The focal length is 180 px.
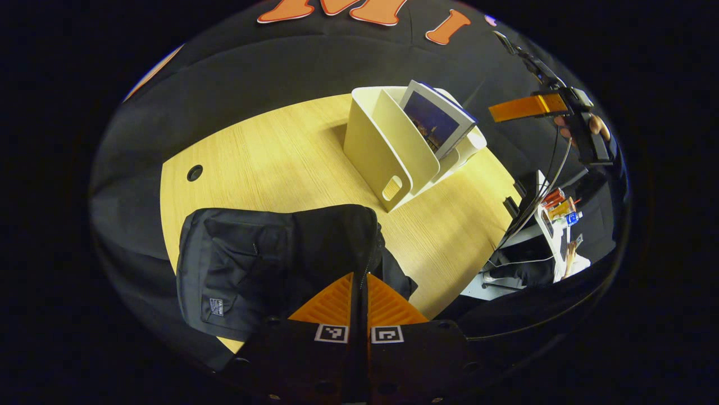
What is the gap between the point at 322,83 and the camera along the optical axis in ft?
1.556

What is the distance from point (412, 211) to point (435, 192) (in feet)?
0.368

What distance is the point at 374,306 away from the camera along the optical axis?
0.094 meters

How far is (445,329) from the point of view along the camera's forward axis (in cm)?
5.9

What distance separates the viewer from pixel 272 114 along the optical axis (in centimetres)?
48.8

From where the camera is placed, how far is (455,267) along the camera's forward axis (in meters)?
0.387

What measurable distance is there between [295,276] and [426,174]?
1.161ft

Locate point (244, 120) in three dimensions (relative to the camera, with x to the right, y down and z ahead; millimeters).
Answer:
(-383, -333, 451)

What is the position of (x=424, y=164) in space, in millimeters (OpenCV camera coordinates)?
(140, -102, 353)

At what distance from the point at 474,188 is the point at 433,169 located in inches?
12.08

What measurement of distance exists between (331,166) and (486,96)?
101.8 centimetres

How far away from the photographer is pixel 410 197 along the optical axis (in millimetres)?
443

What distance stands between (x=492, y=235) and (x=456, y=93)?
3.007 feet

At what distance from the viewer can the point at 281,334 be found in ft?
0.186

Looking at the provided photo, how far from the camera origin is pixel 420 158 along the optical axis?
13.96 inches

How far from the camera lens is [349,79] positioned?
50.2 cm

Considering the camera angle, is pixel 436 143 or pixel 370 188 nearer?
pixel 436 143

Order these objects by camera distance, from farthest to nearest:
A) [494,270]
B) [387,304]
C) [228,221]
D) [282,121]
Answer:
[494,270] → [282,121] → [228,221] → [387,304]

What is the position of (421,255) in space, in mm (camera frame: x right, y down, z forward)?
(146, 126, 385)

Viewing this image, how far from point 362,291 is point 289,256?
0.782 ft

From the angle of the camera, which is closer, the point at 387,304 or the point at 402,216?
the point at 387,304

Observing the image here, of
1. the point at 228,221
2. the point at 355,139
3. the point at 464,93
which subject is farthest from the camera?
the point at 464,93
